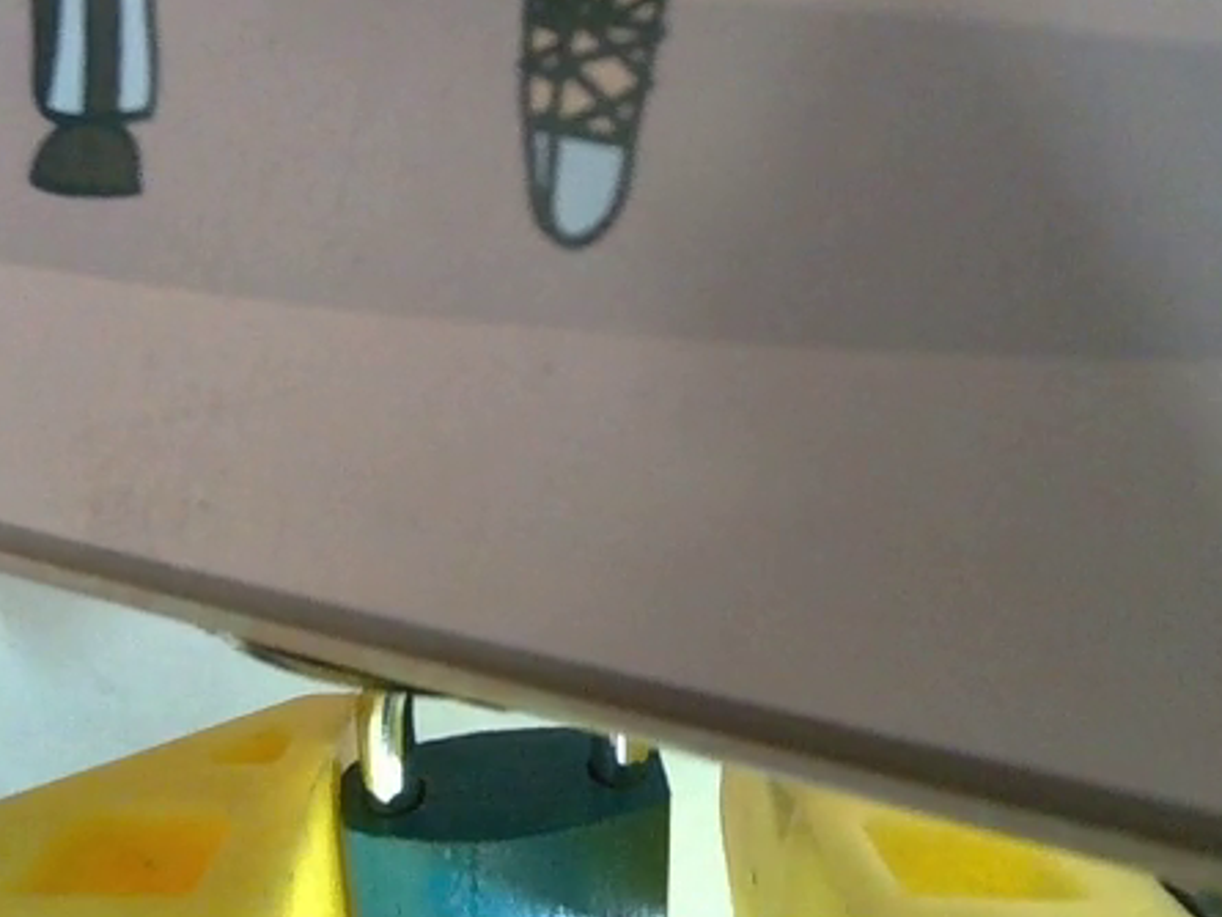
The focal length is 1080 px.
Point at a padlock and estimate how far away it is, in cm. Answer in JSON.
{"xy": [503, 852], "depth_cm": 7.4}
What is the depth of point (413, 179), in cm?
4.1
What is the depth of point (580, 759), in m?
0.083
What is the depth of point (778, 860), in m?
0.075
